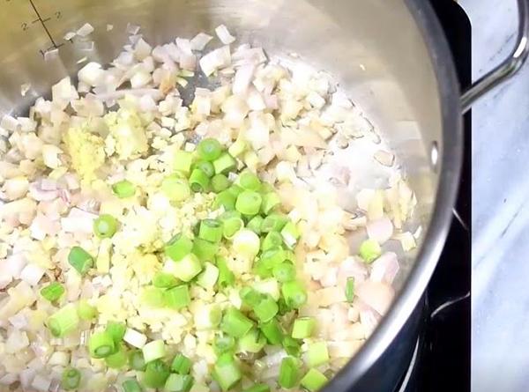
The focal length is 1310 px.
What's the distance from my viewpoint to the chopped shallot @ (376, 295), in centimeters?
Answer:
roughly 45.9 centimeters
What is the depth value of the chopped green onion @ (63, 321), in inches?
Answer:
roughly 18.3 inches
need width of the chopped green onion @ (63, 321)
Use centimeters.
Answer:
roughly 0.9 centimeters
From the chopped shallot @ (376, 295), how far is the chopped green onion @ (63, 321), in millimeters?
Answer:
roughly 111 millimeters
